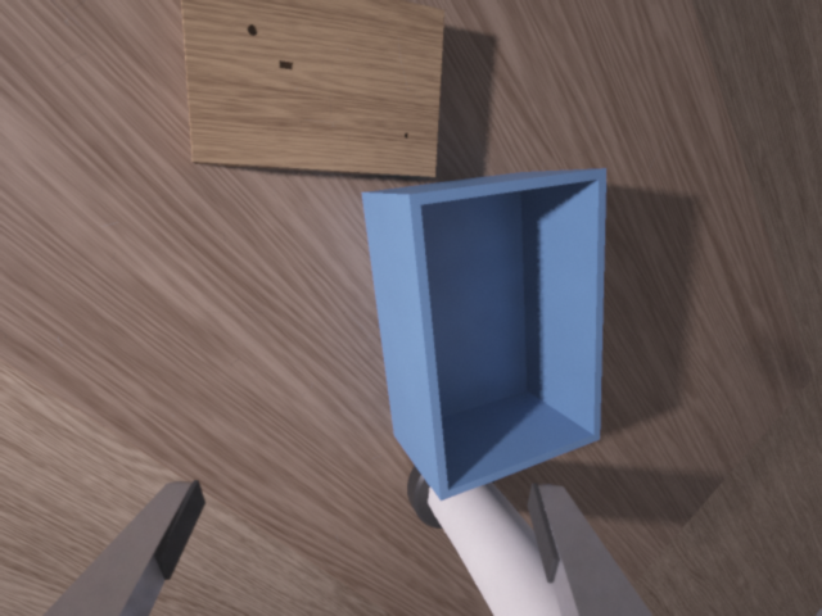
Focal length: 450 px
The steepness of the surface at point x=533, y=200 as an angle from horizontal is 90°.
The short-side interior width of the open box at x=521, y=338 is 0.137 m.
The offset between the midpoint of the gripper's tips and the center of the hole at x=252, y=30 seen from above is 0.162 m.
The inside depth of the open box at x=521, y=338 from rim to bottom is 0.092 m.
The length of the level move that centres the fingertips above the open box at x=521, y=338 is 0.170 m.
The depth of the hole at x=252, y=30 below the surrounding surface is 0.006 m.
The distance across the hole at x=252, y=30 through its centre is 0.006 m.
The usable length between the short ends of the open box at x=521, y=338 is 0.208 m.
